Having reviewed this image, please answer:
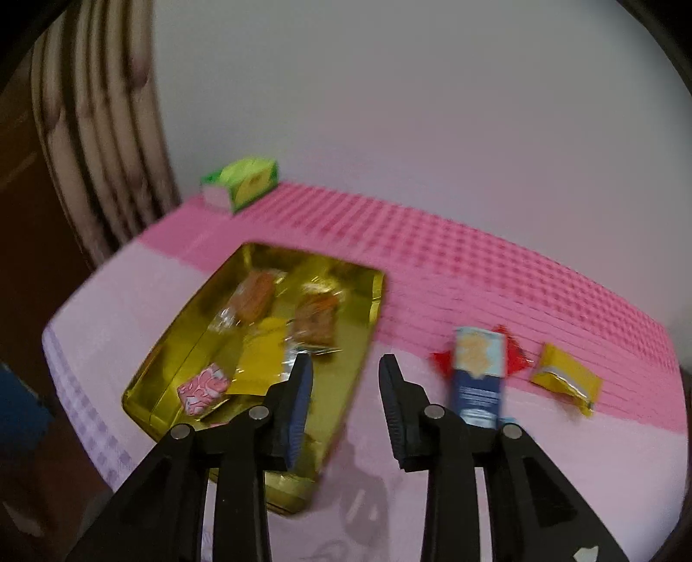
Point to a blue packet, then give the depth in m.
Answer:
[478, 372], 0.213 m

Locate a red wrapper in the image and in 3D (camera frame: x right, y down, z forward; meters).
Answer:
(515, 352), at (0.190, 0.066, 0.247)

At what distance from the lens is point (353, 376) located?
0.788 feet

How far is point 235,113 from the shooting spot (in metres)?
0.478

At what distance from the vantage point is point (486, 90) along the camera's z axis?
0.271 meters

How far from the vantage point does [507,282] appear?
338 mm

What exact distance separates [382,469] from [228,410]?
0.144 meters

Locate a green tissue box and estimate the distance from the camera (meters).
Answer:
(240, 183), 0.423 meters

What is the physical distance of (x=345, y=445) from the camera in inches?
7.72

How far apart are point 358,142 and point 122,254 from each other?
0.490 m

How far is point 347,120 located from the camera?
40.6 cm

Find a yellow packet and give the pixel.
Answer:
(567,383)

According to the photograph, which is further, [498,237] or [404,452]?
[498,237]

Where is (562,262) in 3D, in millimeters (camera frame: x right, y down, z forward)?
(417, -60, 382)

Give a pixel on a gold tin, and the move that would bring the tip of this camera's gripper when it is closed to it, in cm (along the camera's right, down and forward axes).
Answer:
(173, 329), offset (-16.3, -0.3, 8.4)

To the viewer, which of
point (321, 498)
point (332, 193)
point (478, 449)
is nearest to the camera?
point (478, 449)

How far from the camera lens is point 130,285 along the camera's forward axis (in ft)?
1.034

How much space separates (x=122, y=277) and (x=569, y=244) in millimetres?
787

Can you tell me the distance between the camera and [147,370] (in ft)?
0.605

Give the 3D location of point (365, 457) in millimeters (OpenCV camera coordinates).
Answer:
(17, 135, 189)

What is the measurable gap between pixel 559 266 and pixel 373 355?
41.0cm

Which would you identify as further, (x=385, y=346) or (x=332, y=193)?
(x=332, y=193)
